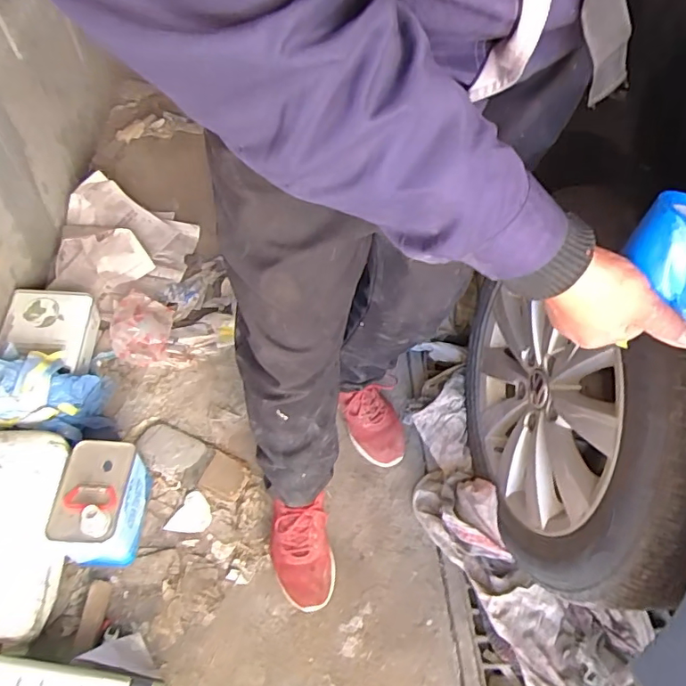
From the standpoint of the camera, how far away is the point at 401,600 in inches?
35.57

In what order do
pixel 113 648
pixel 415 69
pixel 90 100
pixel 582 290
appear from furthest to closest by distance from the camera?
pixel 90 100 → pixel 113 648 → pixel 582 290 → pixel 415 69

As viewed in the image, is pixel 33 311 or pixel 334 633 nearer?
pixel 334 633

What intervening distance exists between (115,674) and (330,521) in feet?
1.422

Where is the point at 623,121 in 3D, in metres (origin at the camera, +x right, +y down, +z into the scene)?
(0.329, -0.260, 0.615)

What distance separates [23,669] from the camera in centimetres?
69.7

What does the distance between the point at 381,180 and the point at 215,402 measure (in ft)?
2.960

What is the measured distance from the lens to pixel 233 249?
1.770 ft

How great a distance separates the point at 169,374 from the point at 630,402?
0.917 m

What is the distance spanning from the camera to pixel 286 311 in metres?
0.551

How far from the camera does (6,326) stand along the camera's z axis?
1.037m

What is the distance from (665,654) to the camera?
19.20 inches

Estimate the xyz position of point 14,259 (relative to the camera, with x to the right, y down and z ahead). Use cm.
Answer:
(-70.4, -17.8, 107.2)

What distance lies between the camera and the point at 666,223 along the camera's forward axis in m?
0.412

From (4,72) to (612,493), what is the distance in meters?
1.314

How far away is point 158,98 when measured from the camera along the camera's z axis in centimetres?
161.6

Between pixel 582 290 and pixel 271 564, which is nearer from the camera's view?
pixel 582 290

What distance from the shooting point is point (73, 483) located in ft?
2.754

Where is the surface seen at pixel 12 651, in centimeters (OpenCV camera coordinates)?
(-49.8, 46.5, 74.3)

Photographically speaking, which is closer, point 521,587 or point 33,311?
point 521,587

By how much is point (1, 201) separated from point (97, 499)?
647 mm

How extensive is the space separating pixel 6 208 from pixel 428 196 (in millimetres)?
1052

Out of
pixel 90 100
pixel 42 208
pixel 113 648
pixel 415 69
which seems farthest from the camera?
pixel 90 100
